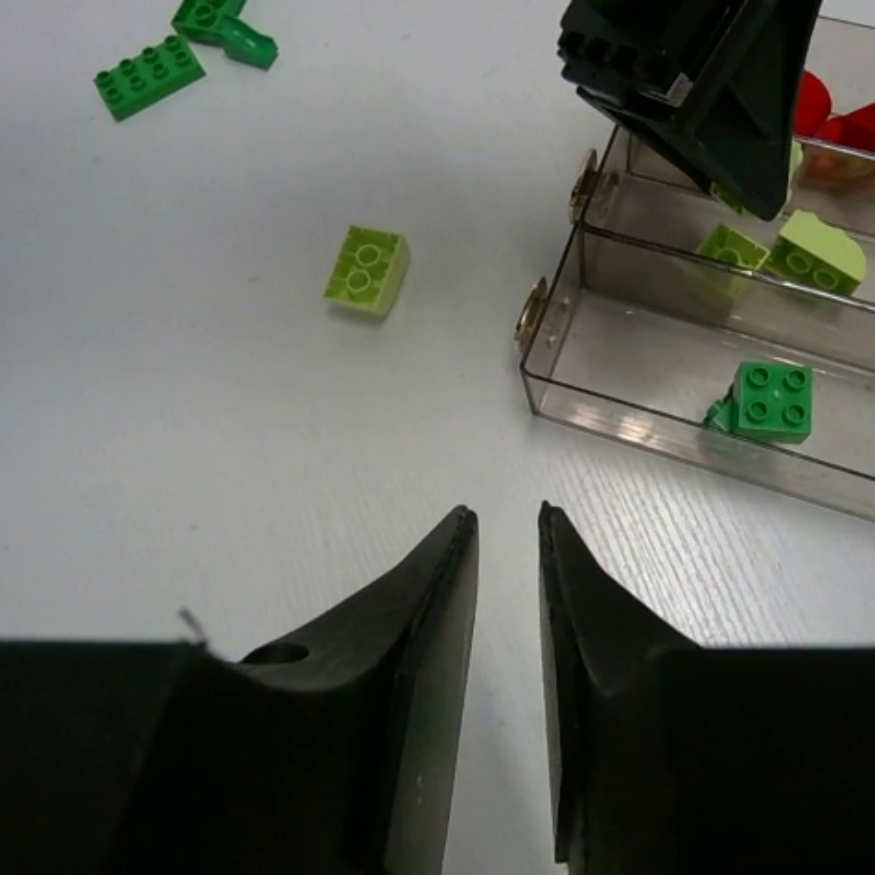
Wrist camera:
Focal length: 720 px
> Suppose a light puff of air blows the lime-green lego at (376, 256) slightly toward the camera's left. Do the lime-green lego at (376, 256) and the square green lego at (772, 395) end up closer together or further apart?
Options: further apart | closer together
further apart
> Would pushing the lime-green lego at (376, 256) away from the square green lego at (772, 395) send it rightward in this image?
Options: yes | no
no
